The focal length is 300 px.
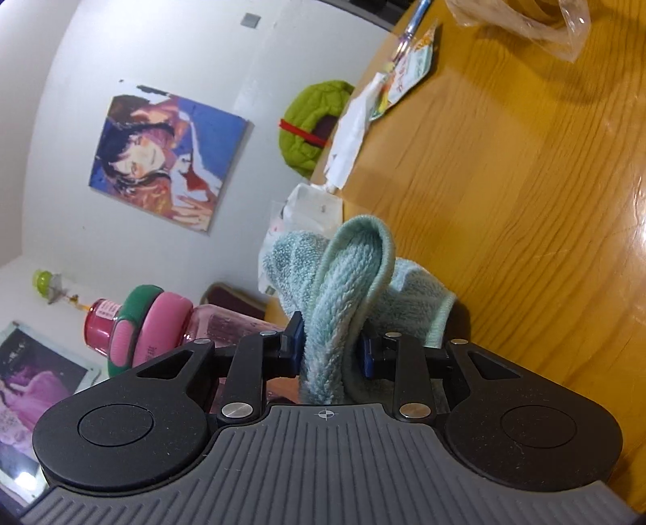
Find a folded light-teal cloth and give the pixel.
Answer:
(347, 291)

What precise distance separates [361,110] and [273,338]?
0.499 m

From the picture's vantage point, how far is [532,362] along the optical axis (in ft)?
0.302

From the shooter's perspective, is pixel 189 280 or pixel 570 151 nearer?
pixel 570 151

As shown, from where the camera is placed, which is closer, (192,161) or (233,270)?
(192,161)

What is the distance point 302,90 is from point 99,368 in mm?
1831

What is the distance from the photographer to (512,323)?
108mm

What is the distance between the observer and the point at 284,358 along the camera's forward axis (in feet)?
0.293

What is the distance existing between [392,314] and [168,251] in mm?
1788

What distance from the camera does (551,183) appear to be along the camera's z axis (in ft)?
0.349

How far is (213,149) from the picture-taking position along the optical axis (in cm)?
145.3

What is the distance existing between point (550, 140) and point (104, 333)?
0.253 meters

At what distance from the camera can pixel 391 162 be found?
0.992 ft

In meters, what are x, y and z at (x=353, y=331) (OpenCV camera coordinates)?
(0.008, 0.026, 0.100)

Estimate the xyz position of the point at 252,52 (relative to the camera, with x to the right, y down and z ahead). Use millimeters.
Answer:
(-414, -1076, 1294)

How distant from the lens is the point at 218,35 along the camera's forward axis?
1.220m

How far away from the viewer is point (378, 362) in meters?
0.091

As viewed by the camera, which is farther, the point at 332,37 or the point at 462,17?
the point at 332,37
